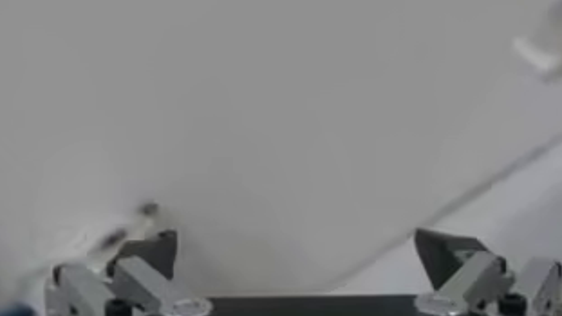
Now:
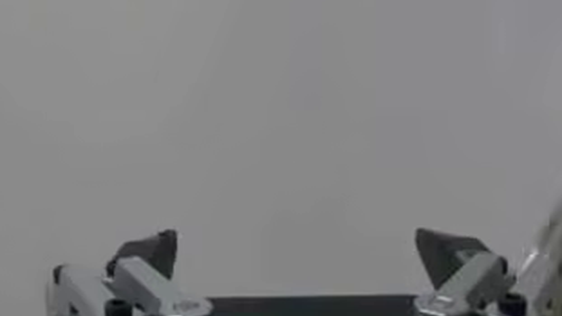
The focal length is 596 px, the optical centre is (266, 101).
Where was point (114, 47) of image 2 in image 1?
out of view
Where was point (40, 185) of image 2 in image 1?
out of view
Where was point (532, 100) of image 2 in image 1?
out of view
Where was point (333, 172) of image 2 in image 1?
out of view
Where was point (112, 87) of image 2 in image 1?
out of view
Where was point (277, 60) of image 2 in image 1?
out of view
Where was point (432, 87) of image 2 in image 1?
out of view
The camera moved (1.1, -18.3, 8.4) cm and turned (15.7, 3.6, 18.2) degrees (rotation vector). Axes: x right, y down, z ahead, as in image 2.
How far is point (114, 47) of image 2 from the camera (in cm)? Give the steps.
Match in image 1: out of view, so can't triangulate
Estimated depth ≈ 60.0 cm
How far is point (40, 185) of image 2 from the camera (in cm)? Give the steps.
Match in image 1: out of view, so can't triangulate
Estimated depth ≈ 60.5 cm
